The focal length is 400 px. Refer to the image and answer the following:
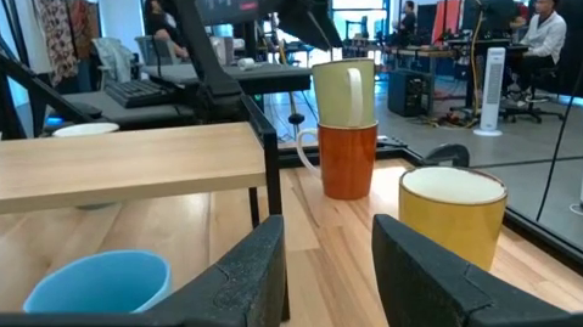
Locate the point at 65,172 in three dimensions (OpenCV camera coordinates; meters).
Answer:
(-0.192, 0.007, 0.335)

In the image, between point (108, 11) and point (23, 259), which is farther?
point (108, 11)

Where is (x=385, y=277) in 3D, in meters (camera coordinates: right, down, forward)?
(0.022, 0.027, 0.094)

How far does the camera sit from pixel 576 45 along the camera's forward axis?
378.7 cm

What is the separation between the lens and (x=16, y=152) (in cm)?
39.6

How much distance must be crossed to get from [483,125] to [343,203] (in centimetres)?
346.3

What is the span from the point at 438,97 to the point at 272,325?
15.139ft

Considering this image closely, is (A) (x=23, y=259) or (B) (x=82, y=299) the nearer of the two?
(B) (x=82, y=299)

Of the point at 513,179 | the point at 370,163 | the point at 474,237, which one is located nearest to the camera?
the point at 474,237

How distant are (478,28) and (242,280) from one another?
4172 millimetres

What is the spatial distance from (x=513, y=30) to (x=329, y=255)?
4181 mm

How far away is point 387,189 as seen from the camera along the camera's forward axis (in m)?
0.666

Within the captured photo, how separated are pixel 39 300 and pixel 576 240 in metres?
2.495

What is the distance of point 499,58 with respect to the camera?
11.083ft

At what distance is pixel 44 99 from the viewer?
685mm

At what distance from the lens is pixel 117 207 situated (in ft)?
2.006

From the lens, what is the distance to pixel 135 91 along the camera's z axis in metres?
0.996

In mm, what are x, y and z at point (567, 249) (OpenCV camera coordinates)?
(312, 97, 436)

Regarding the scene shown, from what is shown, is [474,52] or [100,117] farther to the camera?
[474,52]

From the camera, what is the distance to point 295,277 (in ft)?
1.398

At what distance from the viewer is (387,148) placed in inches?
32.77

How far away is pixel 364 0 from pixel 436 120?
1.612m

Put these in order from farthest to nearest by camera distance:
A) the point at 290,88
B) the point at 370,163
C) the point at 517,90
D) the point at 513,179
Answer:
the point at 517,90
the point at 513,179
the point at 290,88
the point at 370,163
